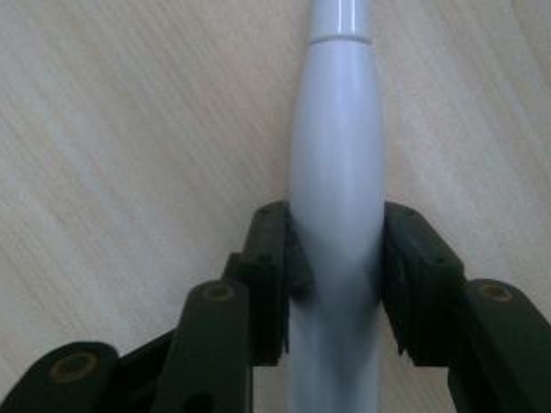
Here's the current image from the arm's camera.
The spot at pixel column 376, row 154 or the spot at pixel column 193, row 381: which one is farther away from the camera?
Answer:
spot at pixel column 376, row 154
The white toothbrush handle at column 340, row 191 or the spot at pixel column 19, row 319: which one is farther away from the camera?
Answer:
spot at pixel column 19, row 319
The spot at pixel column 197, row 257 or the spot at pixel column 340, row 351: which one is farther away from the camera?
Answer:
spot at pixel column 197, row 257
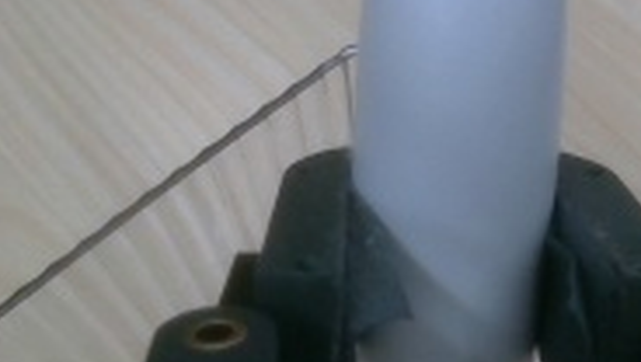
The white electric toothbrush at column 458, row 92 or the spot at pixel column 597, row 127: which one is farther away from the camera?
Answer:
spot at pixel column 597, row 127
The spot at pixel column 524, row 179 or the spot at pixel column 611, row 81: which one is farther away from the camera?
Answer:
spot at pixel column 611, row 81
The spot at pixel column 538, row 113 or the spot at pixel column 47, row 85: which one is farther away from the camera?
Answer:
spot at pixel column 47, row 85
